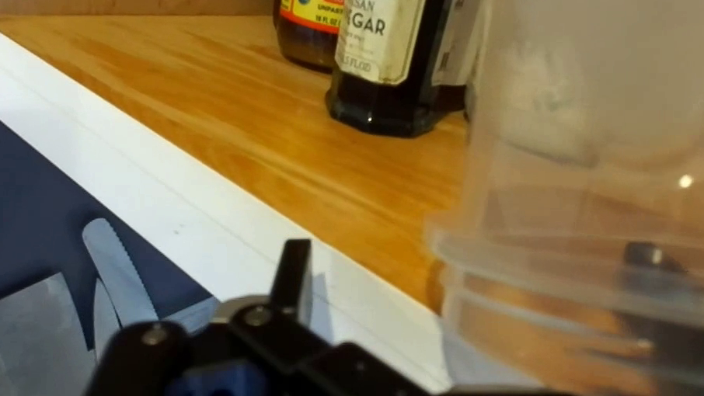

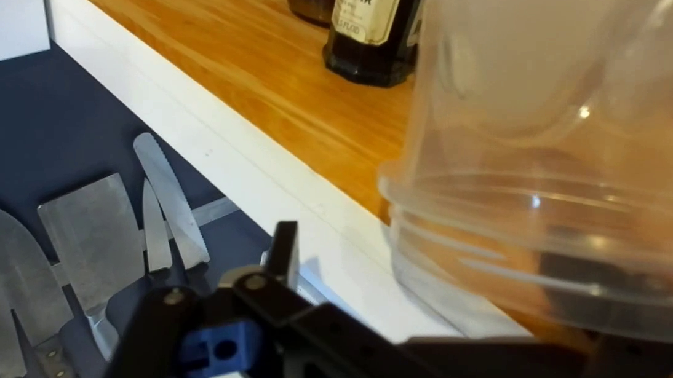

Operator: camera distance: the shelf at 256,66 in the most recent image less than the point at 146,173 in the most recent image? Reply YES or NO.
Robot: YES
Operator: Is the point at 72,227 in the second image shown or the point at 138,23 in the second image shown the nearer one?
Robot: the point at 138,23 in the second image shown
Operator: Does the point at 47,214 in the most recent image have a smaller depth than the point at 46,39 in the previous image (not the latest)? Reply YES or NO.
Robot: NO
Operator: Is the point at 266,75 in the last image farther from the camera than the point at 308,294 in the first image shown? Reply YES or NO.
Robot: YES
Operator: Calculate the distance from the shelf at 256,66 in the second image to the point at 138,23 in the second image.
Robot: 7.6 centimeters
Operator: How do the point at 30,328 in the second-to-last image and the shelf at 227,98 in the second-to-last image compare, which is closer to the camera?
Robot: the shelf at 227,98 in the second-to-last image
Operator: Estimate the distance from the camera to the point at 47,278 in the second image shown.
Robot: 44.7 centimeters
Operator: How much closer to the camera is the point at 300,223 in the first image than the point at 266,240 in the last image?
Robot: 58.3 centimeters
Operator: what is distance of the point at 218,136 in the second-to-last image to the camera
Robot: 22.4 centimeters
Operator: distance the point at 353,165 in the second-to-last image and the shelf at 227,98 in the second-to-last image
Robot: 7.9 centimeters
